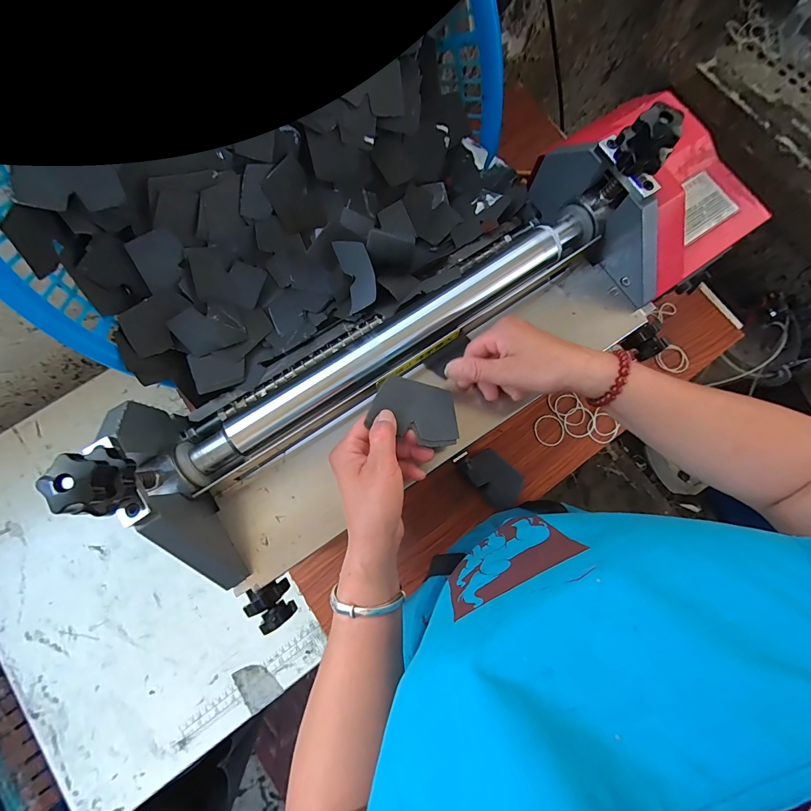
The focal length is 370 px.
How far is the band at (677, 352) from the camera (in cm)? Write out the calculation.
Opposite edges: (655, 359), (689, 359)
Actual span ≈ 5.7 cm
Apparent span = 689 - 655 = 34 px
Depth = focal length * actual span / apparent span = 370 * 5.7 / 34 = 62.0 cm
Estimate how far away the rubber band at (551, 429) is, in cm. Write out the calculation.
Opposite edges: (533, 432), (566, 432)
Actual span ≈ 5.2 cm
Apparent span = 566 - 533 = 33 px
Depth = focal length * actual span / apparent span = 370 * 5.2 / 33 = 58.3 cm
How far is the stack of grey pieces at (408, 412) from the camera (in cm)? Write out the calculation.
Opposite edges: (370, 405), (459, 435)
Actual span ≈ 8.7 cm
Apparent span = sqrt((459 - 370)^2 + (435 - 405)^2) = 94 px
Depth = focal length * actual span / apparent span = 370 * 8.7 / 94 = 34.2 cm
